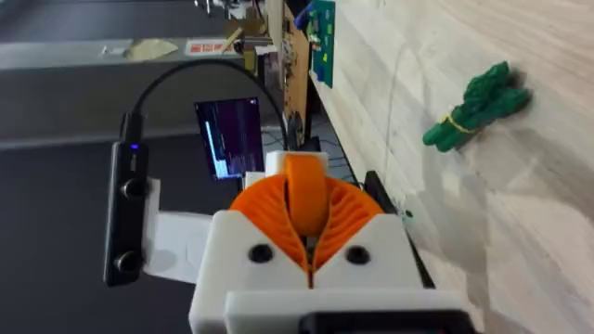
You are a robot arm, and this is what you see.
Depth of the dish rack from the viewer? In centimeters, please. I don't see any dish rack in this image.
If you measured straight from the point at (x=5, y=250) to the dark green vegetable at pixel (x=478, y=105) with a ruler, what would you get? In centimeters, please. 309.9 cm
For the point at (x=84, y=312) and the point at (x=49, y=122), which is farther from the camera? the point at (x=49, y=122)
